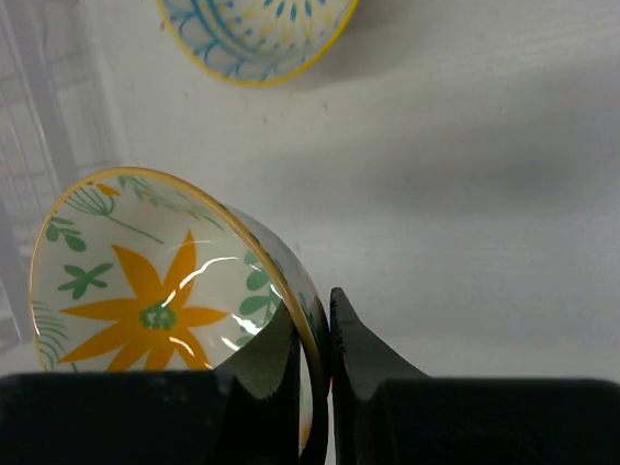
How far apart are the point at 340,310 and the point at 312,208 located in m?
0.158

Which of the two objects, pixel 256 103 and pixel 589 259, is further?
pixel 256 103

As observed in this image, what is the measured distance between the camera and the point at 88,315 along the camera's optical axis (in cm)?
16.1

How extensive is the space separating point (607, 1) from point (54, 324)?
25.3 centimetres

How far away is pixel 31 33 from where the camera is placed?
0.350 meters

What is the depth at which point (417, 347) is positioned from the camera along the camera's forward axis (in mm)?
265

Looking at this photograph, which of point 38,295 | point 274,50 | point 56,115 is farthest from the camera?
point 56,115

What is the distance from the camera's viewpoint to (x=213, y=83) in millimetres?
281

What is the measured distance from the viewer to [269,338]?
0.099 metres

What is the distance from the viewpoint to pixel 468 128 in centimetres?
21.6

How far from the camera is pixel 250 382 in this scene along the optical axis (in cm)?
7.3

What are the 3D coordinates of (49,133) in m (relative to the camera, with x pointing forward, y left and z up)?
(0.377, 0.225, 0.086)

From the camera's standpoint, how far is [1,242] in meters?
0.471

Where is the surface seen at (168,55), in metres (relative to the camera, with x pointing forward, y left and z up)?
(0.292, 0.095, 0.119)

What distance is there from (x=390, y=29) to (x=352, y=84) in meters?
0.034

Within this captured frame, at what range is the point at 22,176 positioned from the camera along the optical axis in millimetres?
416

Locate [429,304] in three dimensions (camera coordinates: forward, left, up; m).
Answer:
(0.254, -0.071, -0.043)

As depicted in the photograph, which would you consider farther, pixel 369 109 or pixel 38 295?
pixel 369 109

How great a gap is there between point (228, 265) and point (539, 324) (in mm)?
170

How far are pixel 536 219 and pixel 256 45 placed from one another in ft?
0.566

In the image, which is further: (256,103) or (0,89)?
(0,89)

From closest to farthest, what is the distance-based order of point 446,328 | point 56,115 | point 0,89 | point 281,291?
point 281,291 < point 446,328 < point 56,115 < point 0,89

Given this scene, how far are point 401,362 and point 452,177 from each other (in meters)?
0.165
